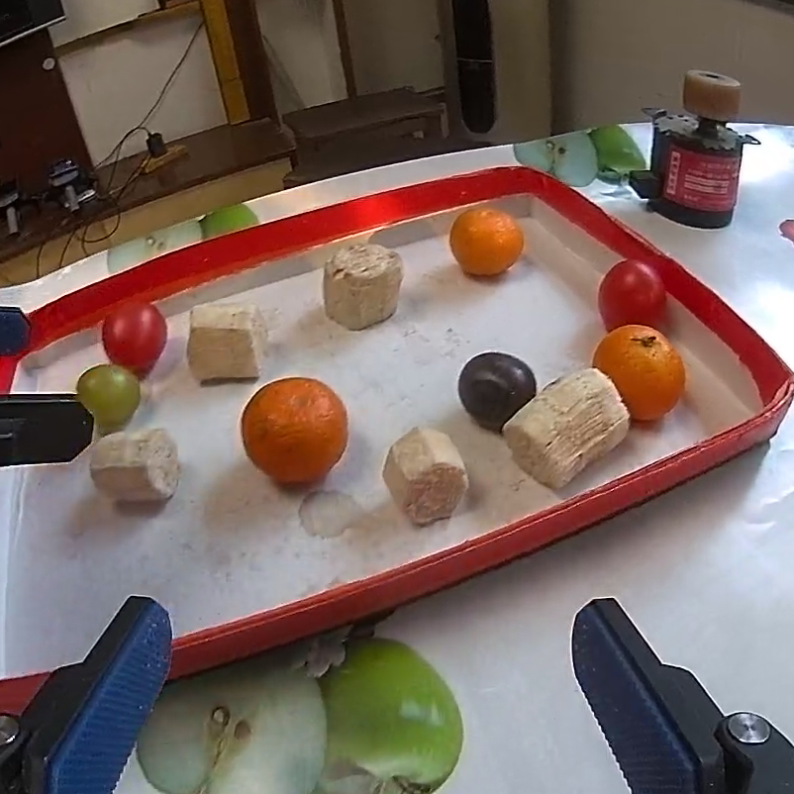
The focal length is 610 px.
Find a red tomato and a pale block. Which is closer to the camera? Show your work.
Red tomato: at (135, 329), depth ≈ 25.3 cm
Pale block: at (575, 418), depth ≈ 18.4 cm
Compare the depths: 18.4 < 25.3
Closer: pale block
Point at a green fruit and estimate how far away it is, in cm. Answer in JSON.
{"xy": [234, 740], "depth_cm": 15.4}
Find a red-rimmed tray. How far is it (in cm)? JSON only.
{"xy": [14, 624], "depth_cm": 18.4}
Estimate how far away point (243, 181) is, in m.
1.637
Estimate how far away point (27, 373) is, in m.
0.280
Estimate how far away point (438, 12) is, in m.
1.631
